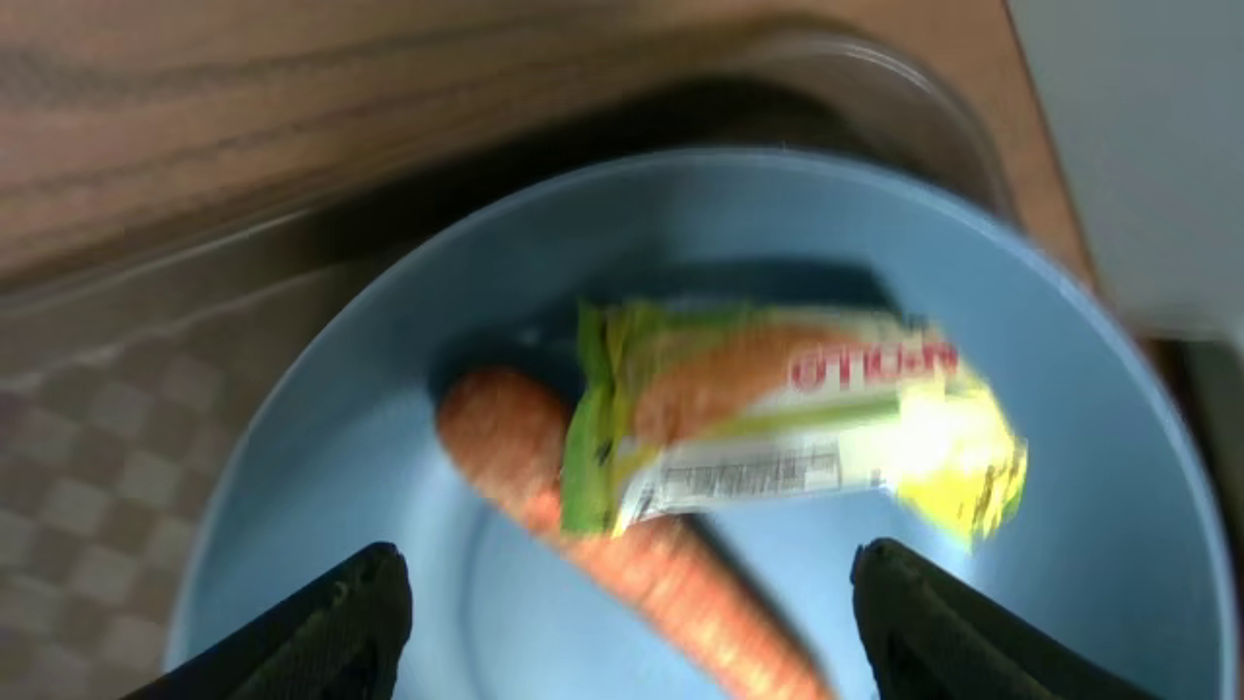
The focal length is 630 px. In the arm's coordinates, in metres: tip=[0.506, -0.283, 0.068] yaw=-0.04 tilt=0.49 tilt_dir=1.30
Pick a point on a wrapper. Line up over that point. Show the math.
Wrapper: at (753, 401)
Spot straight below the gripper: (601, 520)
Gap right in the image ~ 0.028 m
Gap up in the image ~ 0.024 m
Image right, in the arm's axes = (cos(yaw), sin(yaw)) = (cos(-0.04), sin(-0.04)) = (0.999, -0.040)
Image up, in the arm's axes = (-sin(yaw), cos(yaw)) = (0.040, 0.999)
Move = gap right * image right + gap up * image up = 0.028 * (0.999, -0.040) + 0.024 * (0.040, 0.999) = (0.029, 0.023) m
New position = tip + move = (0.506, -0.283) + (0.029, 0.023) = (0.535, -0.260) m
Length of the move = sqrt(0.029**2 + 0.023**2) = 0.037 m
Lined up before moving (within 0.02 m)? 0.037 >= 0.02, so no
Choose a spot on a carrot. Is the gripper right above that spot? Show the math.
Carrot: at (502, 420)
Spot straight below the gripper: (601, 520)
Gap right in the image ~ -0.020 m
Gap up in the image ~ 0.019 m
Image right, in the arm's axes = (cos(yaw), sin(yaw)) = (cos(-0.04), sin(-0.04)) = (0.999, -0.040)
Image up, in the arm's axes = (-sin(yaw), cos(yaw)) = (0.040, 0.999)
Move = gap right * image right + gap up * image up = -0.020 * (0.999, -0.040) + 0.019 * (0.040, 0.999) = (-0.019, 0.020) m
New position = tip + move = (0.506, -0.283) + (-0.019, 0.020) = (0.487, -0.263) m
Length of the move = sqrt((-0.019)**2 + 0.020**2) = 0.028 m
Lined up (within 0.02 m)? 0.028 >= 0.02, so no
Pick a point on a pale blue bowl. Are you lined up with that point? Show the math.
Pale blue bowl: at (766, 224)
Spot straight below the gripper: (601, 520)
Gap right in the image ~ 0.037 m
Gap up in the image ~ 0.063 m
Image right, in the arm's axes = (cos(yaw), sin(yaw)) = (cos(-0.04), sin(-0.04)) = (0.999, -0.040)
Image up, in the arm's axes = (-sin(yaw), cos(yaw)) = (0.040, 0.999)
Move = gap right * image right + gap up * image up = 0.037 * (0.999, -0.040) + 0.063 * (0.040, 0.999) = (0.039, 0.061) m
New position = tip + move = (0.506, -0.283) + (0.039, 0.061) = (0.545, -0.222) m
Length of the move = sqrt(0.039**2 + 0.061**2) = 0.072 m
Lined up (within 0.02 m)? 0.072 >= 0.02, so no
